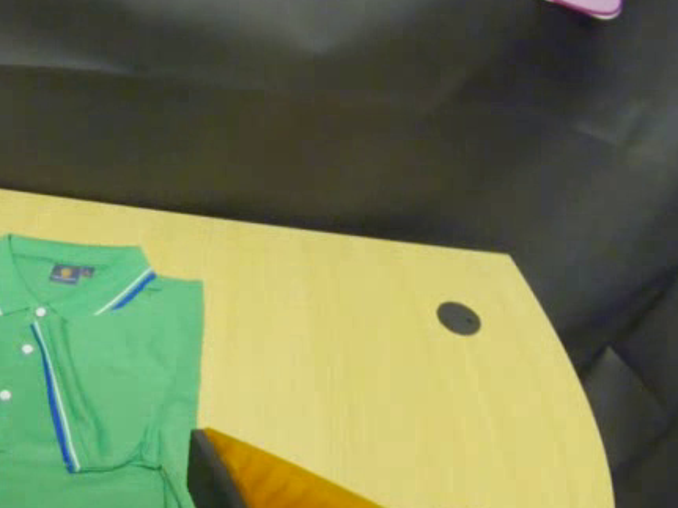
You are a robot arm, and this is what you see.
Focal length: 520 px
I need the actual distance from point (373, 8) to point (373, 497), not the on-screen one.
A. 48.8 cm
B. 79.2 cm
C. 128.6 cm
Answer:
A.
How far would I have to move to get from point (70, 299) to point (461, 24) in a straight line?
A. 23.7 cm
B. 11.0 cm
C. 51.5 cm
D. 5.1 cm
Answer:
C.
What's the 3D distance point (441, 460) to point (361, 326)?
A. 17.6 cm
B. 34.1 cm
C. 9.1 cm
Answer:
A.
